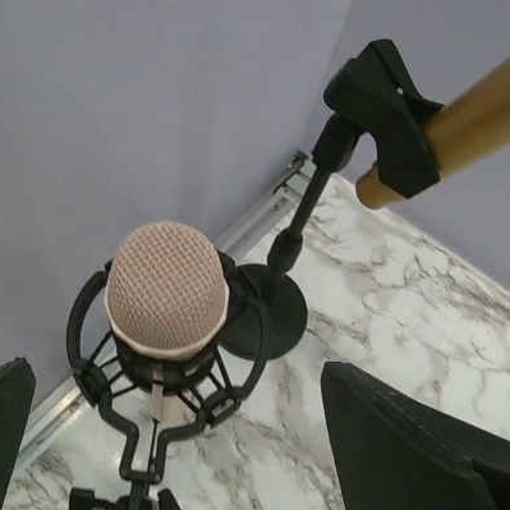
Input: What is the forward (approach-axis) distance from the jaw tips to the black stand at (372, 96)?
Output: In the gripper's forward direction, the gap from the tips to the black stand at (372, 96) measures 16.9 cm.
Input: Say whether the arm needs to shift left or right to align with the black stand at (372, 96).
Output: Aligning the TCP with the black stand at (372, 96) requires a shift to the right.
